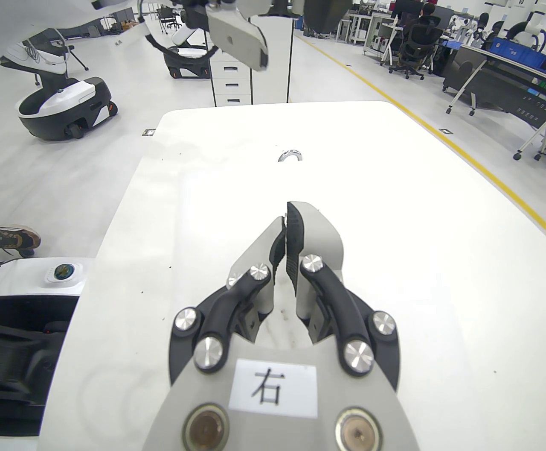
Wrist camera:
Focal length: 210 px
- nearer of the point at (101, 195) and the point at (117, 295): The point at (117, 295)
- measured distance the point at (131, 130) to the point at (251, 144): 205.7 centimetres
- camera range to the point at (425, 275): 21.8 centimetres
